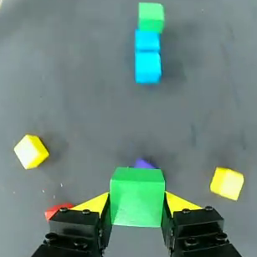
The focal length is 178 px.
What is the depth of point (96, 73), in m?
0.233
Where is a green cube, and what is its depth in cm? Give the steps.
Position in the image: (138, 198)
Edge pixels: (108, 195), (163, 198)
Apparent size = √((163 − 108)² + (198 − 195)²) = 55 px
Physical size ≈ 3.1 cm
Distance = focal length × physical size / apparent size = 178 × 3.1 / 55 = 10.0 cm
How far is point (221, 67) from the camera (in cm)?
24.7
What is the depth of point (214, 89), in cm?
24.2
